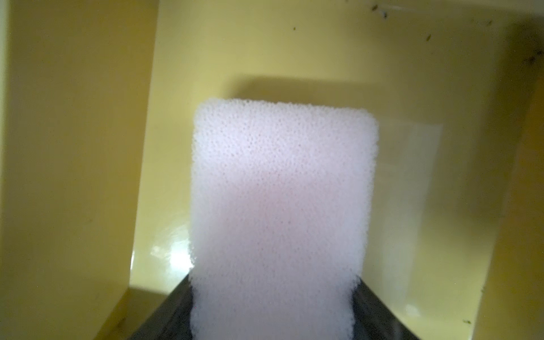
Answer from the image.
The surface at x=168, y=127 sits 10.2cm from the camera.
The distance between the camera and the surface at x=166, y=86 comes out to 9.9cm.
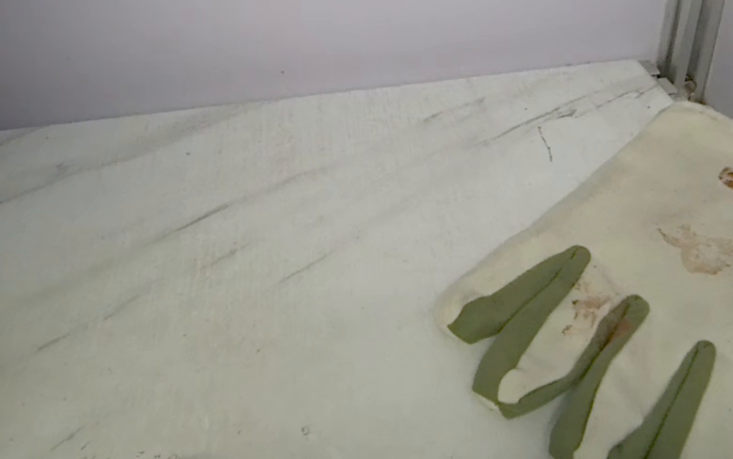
The surface at x=101, y=216 sits 37.4cm from the camera.
The distance between the camera and the surface at x=219, y=59 comes out to 46.7cm.
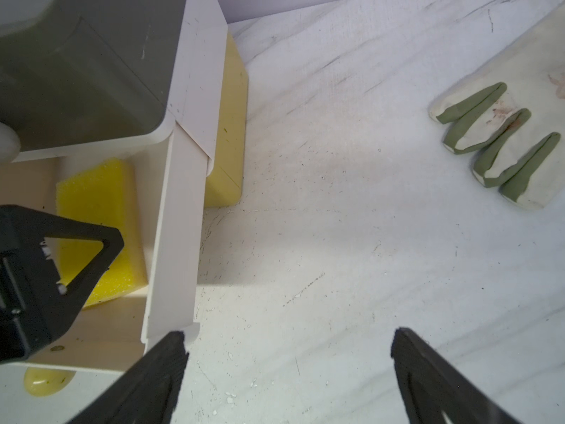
The surface at x=127, y=405 sits 6.5cm from the camera.
The distance between the camera and the surface at x=549, y=167 comes out to 22.8cm.
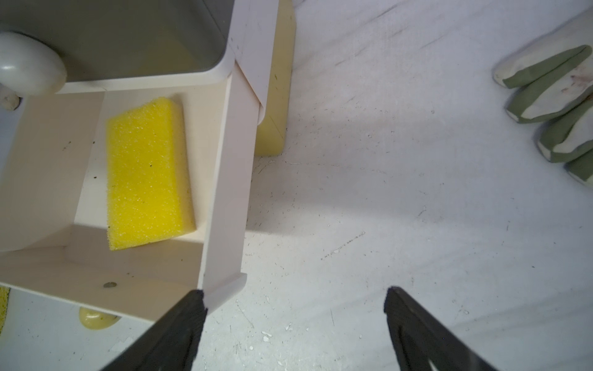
The surface at x=414, y=313 sits 7.5cm from the camera.
The distance between the camera and the surface at x=295, y=179 comes out to 25.4cm.
